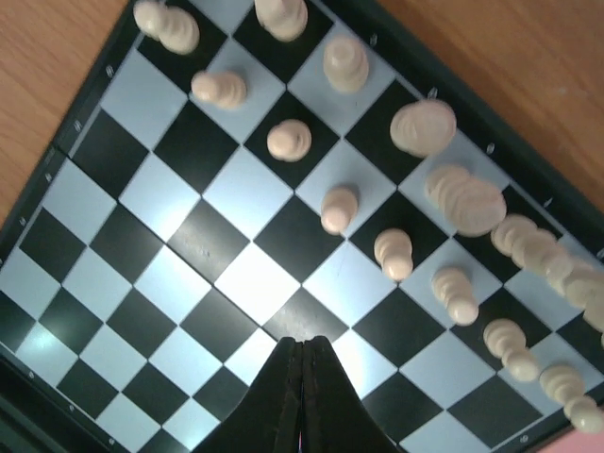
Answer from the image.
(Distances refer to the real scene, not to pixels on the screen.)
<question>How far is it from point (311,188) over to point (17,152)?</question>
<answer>About 0.168 m.</answer>
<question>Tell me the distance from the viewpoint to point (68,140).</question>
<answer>About 0.178 m.</answer>
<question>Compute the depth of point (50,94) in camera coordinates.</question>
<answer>About 0.191 m.</answer>
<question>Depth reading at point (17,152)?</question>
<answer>About 0.202 m.</answer>
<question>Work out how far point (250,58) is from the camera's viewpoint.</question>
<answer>About 0.154 m.</answer>
